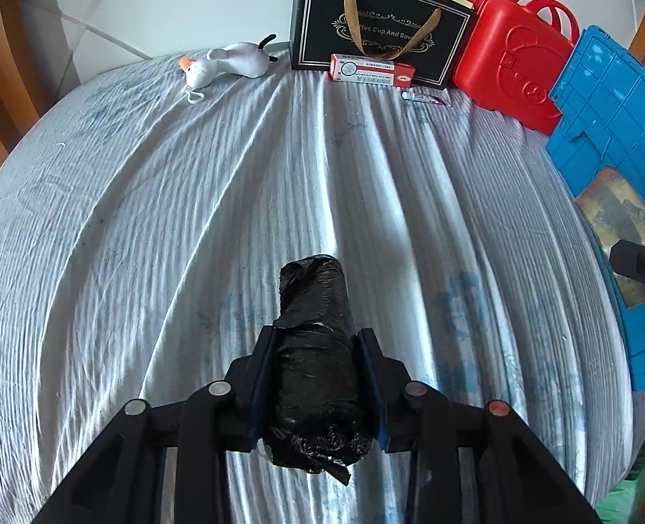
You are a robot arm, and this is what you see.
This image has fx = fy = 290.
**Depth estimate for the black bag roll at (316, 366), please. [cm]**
Approximately 9.5 centimetres.

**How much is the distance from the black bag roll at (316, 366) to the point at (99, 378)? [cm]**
My estimate is 19.8 centimetres.

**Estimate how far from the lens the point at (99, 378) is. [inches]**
Looks like 6.4 inches.

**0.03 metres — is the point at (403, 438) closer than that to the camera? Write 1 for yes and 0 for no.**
0

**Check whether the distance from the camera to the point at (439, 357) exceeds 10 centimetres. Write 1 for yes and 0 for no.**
1

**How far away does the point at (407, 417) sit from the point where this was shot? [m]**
Roughly 0.070 metres from the viewpoint.

